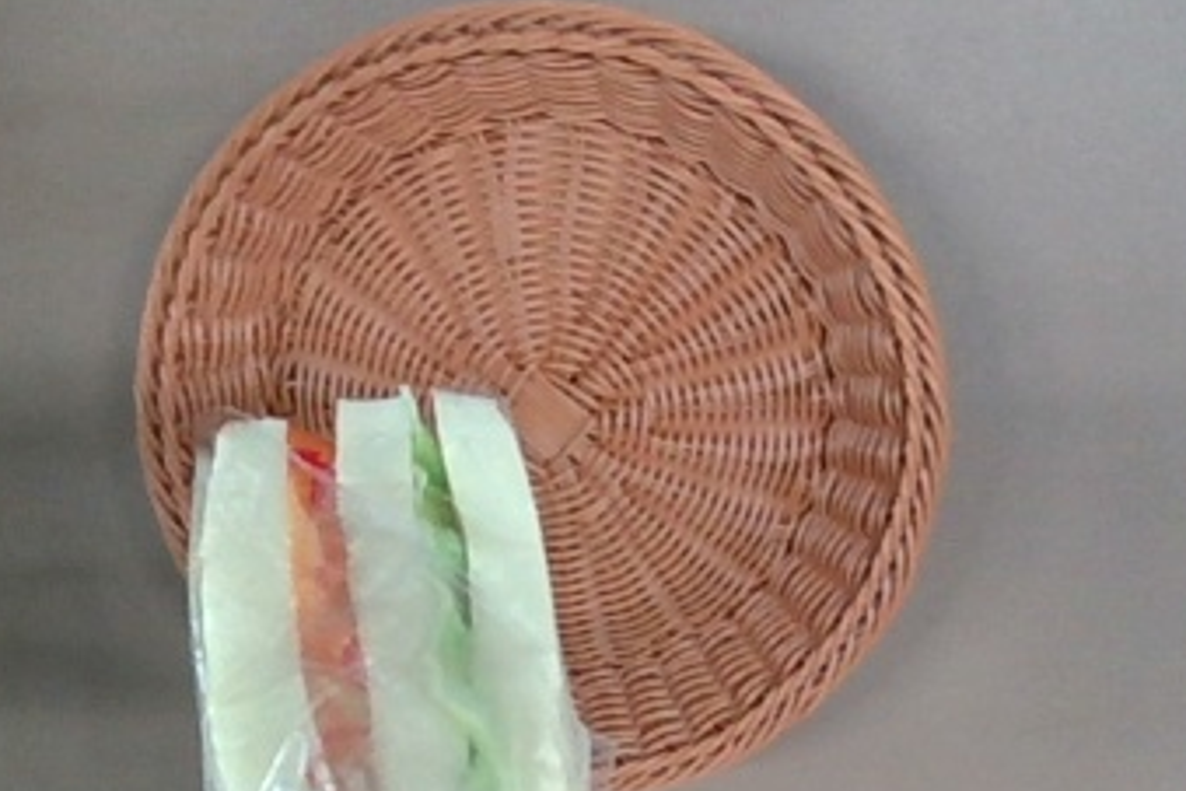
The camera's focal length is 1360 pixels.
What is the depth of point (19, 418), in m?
0.56
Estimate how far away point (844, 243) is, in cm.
46.6
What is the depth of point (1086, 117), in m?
0.49
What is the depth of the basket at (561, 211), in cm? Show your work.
Real size ≈ 28.6 cm
Edges: (205, 171), (918, 551)
Size in pixels = √((918 - 205)² + (551 - 171)²) = 808 px
Distance = focal length · real size / size in pixels = 1360 · 28.6 / 808 = 48.1 cm
